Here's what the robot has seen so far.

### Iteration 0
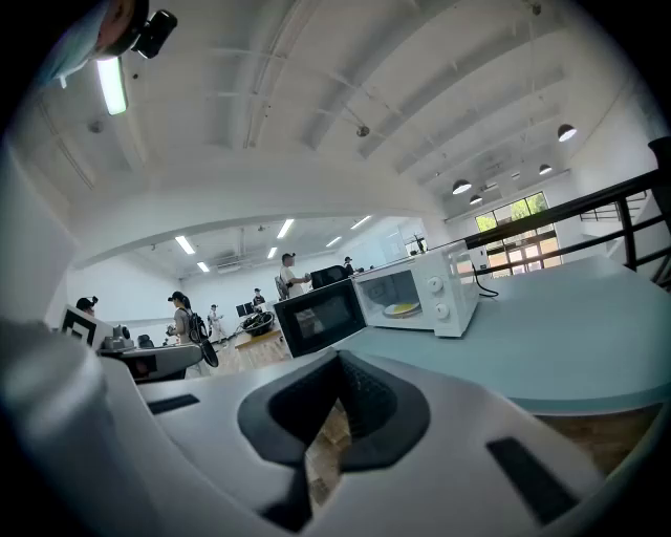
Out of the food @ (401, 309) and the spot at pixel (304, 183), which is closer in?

the food @ (401, 309)

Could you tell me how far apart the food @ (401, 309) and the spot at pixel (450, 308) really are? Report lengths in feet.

0.9 ft

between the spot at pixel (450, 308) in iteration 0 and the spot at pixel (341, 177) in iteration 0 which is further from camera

the spot at pixel (341, 177) in iteration 0

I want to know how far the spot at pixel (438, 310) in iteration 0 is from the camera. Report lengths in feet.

1.3 ft


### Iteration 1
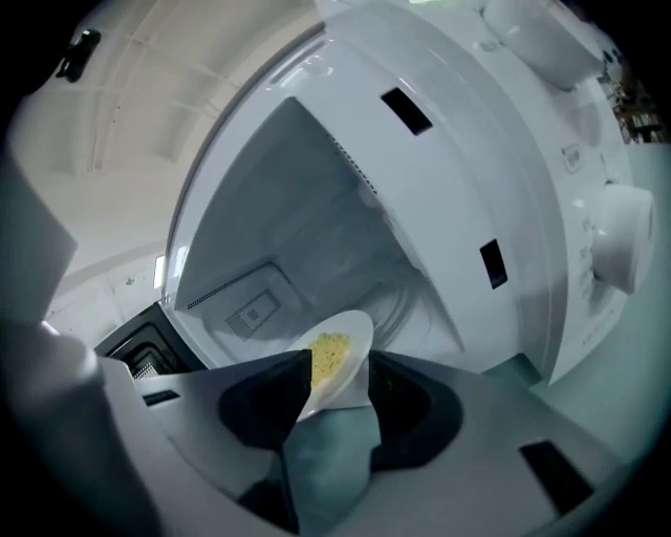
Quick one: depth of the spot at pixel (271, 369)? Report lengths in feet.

0.2 ft

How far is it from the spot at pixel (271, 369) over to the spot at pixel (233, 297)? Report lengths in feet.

0.9 ft

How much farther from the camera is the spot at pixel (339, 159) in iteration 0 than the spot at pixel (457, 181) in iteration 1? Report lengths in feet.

10.0 ft

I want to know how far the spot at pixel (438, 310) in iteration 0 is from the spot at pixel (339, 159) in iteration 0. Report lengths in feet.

12.2 ft

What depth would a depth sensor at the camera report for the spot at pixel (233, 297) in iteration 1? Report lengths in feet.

0.9 ft

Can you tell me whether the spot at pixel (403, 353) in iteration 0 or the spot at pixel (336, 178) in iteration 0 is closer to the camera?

the spot at pixel (403, 353) in iteration 0

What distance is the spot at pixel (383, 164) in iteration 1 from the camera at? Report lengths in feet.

0.2 ft

